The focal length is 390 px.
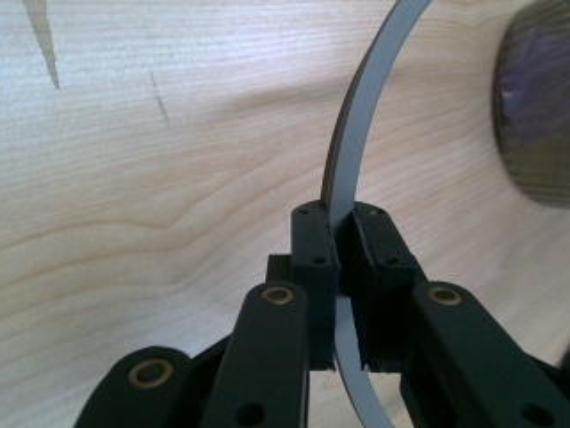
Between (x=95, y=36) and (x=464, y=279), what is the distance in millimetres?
264

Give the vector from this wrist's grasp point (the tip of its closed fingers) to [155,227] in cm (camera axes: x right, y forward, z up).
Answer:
(-7.0, 5.7, 0.2)

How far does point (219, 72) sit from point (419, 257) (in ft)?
0.547

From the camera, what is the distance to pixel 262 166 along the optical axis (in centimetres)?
19.2

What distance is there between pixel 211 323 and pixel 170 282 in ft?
0.094

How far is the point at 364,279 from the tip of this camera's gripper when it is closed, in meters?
0.031

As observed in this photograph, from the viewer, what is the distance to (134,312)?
16.8 cm

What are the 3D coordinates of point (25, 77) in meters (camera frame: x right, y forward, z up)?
(-0.094, 0.145, 0.050)

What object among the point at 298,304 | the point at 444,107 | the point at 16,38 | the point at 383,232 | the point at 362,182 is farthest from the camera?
the point at 444,107

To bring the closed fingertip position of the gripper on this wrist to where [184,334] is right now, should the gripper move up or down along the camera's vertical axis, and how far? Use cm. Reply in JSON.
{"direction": "down", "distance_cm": 4.8}

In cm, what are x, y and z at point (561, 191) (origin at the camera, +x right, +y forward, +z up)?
(20.0, 26.9, 1.6)

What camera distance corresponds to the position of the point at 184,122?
0.173 metres

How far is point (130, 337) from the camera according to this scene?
168 mm

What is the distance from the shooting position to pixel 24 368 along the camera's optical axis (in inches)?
5.93

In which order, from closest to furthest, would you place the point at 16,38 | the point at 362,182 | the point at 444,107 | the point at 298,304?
the point at 298,304, the point at 16,38, the point at 362,182, the point at 444,107

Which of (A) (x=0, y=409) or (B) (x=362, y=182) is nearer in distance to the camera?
(A) (x=0, y=409)

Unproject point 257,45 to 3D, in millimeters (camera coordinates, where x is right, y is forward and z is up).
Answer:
(-13, 186, 81)

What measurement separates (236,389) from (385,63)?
79mm

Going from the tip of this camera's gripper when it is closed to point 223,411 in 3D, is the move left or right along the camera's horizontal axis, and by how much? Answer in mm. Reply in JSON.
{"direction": "left", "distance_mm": 23}

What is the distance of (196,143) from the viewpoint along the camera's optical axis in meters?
0.176

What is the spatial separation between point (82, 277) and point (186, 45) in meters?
0.107

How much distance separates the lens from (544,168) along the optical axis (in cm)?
26.4

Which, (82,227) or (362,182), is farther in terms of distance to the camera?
(362,182)

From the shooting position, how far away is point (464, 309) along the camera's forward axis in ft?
0.218

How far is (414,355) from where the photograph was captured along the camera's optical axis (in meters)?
0.073

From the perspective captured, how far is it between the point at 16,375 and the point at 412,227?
0.213 metres

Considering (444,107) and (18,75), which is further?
(444,107)
